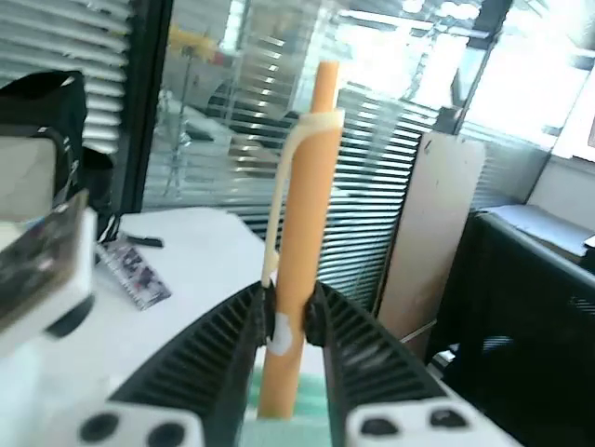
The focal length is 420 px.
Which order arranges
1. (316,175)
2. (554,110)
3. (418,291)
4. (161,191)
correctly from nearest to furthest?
(316,175), (161,191), (418,291), (554,110)

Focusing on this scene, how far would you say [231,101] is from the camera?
2.418ft

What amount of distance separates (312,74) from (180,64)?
0.267 meters

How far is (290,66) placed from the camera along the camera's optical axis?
78.0 cm

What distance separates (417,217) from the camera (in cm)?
111.6

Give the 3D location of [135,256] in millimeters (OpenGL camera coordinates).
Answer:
(-211, -40, -515)

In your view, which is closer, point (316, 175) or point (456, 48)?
point (316, 175)

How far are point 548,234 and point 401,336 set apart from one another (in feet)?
2.024

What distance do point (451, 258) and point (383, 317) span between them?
0.360 meters

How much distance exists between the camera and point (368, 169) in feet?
3.413

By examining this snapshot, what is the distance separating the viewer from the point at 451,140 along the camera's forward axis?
111.4 centimetres

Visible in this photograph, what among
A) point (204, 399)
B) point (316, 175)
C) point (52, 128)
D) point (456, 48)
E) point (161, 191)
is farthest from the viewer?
point (456, 48)

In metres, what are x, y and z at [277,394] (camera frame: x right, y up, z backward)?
(-0.009, -0.054, -0.133)

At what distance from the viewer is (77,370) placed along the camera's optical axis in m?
0.378

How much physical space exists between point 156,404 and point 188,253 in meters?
0.559

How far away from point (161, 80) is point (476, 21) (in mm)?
809

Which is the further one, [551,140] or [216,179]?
[551,140]

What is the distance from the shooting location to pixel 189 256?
2.010ft

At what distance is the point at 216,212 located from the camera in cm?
78.1

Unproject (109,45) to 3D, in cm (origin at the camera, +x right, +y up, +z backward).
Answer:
(-27.5, 24.8, -58.5)

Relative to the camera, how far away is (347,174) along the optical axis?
1.004m

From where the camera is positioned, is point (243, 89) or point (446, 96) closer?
point (243, 89)

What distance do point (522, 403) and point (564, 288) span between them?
0.745 ft
